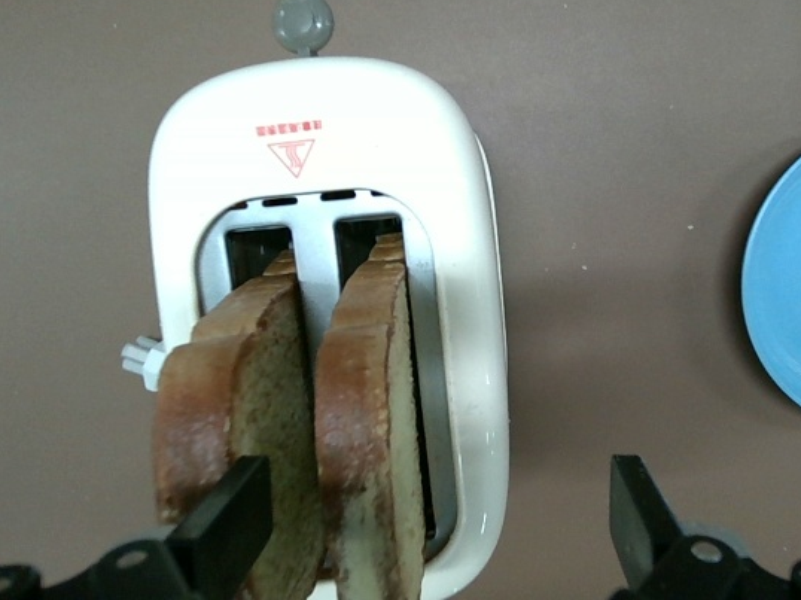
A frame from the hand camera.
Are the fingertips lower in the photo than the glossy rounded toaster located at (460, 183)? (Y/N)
Y
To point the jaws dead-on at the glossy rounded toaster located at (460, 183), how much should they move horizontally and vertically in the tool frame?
4 millimetres right, 82 millimetres up
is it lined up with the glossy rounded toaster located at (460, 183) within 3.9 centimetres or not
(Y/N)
N
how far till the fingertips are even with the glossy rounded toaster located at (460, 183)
around 57 millimetres
